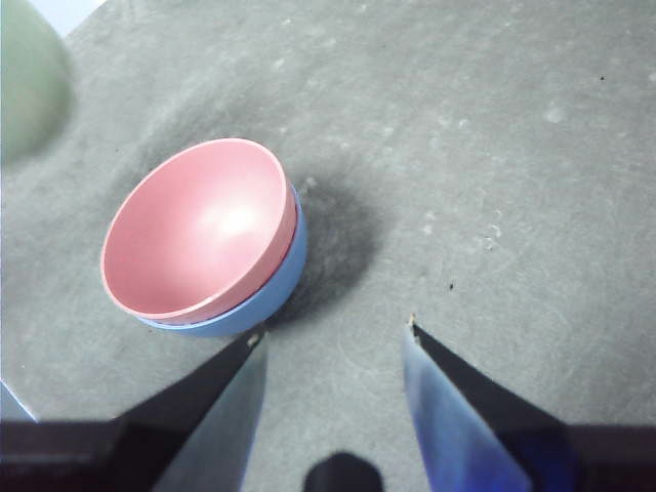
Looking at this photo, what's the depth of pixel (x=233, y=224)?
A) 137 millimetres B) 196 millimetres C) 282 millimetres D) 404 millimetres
D)
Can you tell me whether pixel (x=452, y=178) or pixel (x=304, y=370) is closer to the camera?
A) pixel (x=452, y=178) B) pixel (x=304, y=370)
B)
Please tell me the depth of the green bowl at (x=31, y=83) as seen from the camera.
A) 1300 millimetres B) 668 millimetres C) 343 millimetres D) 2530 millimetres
C)
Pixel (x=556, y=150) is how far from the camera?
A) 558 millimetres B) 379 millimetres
B)
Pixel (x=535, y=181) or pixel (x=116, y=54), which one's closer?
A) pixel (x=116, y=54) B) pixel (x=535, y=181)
B)
